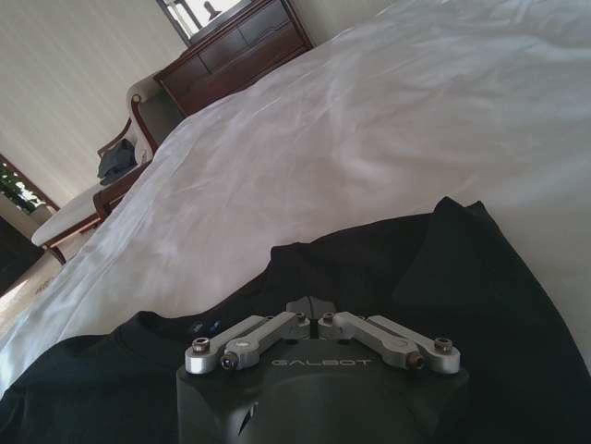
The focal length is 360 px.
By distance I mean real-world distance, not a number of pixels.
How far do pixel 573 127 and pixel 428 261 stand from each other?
0.165m

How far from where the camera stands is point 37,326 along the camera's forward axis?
544 mm

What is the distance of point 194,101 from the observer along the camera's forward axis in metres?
2.802

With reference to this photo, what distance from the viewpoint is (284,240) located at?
366 mm

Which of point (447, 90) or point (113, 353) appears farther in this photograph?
point (447, 90)

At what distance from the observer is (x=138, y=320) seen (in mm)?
356

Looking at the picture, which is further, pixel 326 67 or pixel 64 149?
pixel 64 149

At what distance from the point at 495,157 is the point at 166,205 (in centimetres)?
53.6

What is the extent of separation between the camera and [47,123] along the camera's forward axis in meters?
3.428

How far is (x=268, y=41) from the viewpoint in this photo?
2.560 metres

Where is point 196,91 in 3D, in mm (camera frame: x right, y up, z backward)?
(-725, 1024, -2758)

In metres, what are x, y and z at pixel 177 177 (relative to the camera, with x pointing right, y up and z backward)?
(-0.241, 0.101, -0.768)

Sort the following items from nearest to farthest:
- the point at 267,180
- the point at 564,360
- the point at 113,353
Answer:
the point at 564,360
the point at 113,353
the point at 267,180

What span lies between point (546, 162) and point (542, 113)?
7.0 cm

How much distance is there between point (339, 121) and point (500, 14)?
28.3 cm

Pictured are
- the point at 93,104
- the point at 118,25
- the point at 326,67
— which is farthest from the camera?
the point at 93,104

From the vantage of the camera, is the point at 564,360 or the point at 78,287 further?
the point at 78,287

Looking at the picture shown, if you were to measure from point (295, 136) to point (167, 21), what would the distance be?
2.963 meters

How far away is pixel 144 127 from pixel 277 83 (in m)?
2.012

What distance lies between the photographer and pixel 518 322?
183 millimetres

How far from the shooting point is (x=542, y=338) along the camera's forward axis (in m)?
0.174

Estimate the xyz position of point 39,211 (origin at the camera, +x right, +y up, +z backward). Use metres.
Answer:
(-3.152, 0.169, -4.490)

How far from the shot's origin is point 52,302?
0.605 meters
